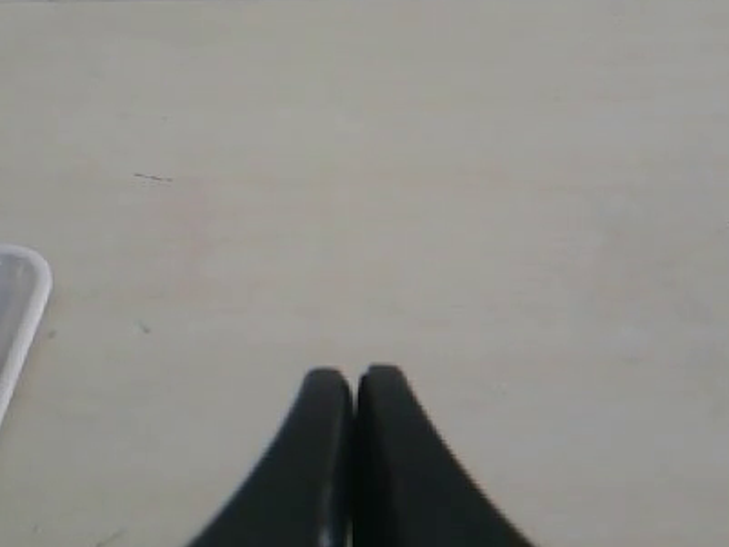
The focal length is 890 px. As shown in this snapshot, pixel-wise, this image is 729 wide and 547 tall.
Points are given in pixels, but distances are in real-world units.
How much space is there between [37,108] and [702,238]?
385 mm

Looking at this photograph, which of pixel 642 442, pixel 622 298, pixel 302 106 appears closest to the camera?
pixel 642 442

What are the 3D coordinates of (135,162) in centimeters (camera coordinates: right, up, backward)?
(-12.6, 6.1, -49.1)

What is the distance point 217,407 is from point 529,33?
373 mm

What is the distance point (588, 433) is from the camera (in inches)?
13.48

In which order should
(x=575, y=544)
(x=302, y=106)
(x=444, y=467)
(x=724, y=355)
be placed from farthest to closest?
(x=302, y=106) → (x=724, y=355) → (x=575, y=544) → (x=444, y=467)

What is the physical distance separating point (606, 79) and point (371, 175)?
18.0 centimetres

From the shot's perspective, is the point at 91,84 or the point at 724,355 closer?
the point at 724,355

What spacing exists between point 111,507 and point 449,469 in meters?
0.26

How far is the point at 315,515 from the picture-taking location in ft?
0.27

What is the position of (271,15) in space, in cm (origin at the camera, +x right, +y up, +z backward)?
(-6.7, 18.7, -63.7)

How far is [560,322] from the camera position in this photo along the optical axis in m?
0.39

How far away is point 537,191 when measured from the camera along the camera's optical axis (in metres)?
0.46

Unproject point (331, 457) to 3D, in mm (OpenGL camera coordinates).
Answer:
(-3, -19, -93)

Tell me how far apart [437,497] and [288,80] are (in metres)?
0.50

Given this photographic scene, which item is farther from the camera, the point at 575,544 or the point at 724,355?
the point at 724,355

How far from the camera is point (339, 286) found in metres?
0.41

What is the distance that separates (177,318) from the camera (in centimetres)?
39.4

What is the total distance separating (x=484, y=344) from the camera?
37.9cm

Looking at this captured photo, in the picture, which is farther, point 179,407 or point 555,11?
point 555,11

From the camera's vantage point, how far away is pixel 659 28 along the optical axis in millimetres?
609

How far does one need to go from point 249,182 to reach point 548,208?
0.16m

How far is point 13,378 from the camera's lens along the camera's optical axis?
0.36 metres
